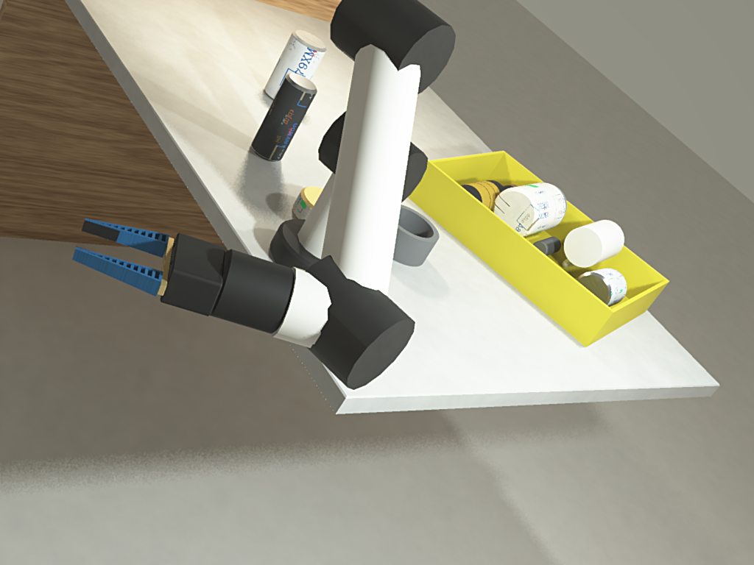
What is the Euclidean distance between the mug seen at (593, 243) and the can seen at (283, 117)? Give it in feet. 1.9 feet.
Tell me if the mug seen at (593, 243) is beyond 14 feet from the camera. True or false? False.
At what distance from the camera does the cylinder seen at (548, 246) appear? Give it in feet. 6.0 feet.
Guess how far the can seen at (283, 117) is from the lens. Give it in feet. 5.1 feet.
How far is the surface at (574, 235) from where the picture was taken? Give it in feet. 5.9 feet.
Estimate how far from the lens the surface at (78, 273) is. Give it in feet. 7.6 feet.
